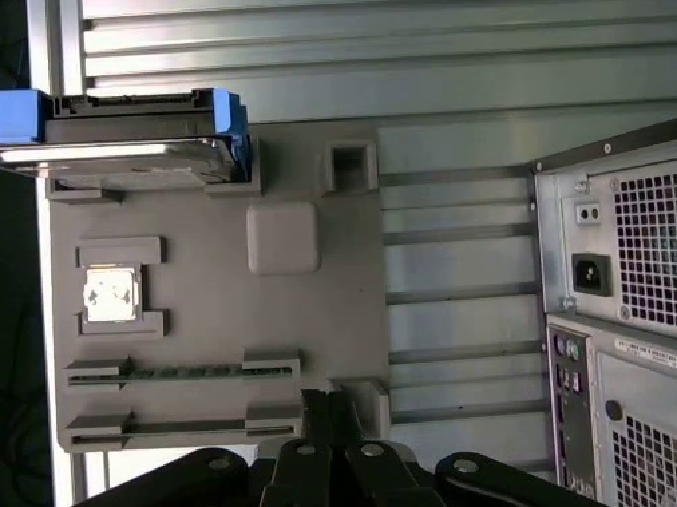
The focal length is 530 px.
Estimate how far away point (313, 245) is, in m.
0.208
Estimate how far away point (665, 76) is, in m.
0.360
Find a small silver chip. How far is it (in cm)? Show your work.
Position in the image: (110, 292)
Edge pixels: (83, 294), (139, 294)
Span in the image = 139 − 83 = 56 px
Physical span ≈ 3.5 cm
Distance = focal length × physical span ÷ span in the image = 530 × 3.5 ÷ 56 = 33.1 cm
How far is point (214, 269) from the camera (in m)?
0.343
